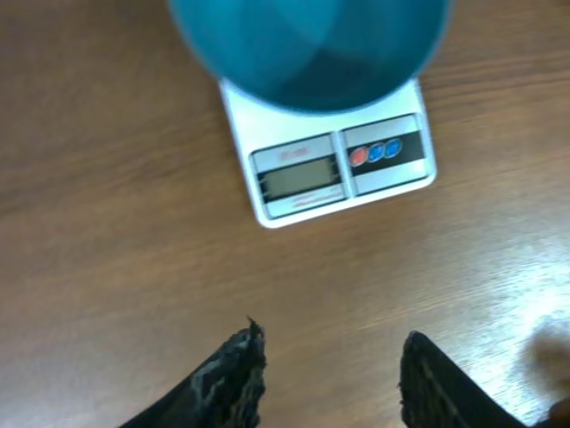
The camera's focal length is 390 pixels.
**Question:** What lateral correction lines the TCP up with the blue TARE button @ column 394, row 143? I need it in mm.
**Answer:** Right 46 millimeters.

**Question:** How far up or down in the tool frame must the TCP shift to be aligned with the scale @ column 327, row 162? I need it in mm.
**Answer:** Down 27 millimeters.

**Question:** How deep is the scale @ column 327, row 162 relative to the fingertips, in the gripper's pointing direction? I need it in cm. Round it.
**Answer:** 23 centimeters.

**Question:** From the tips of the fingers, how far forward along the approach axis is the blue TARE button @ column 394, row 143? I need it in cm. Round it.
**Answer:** 24 centimeters.

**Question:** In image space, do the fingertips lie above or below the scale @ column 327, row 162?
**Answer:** Below.

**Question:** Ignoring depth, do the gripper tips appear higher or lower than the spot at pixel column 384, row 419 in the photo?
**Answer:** Higher.

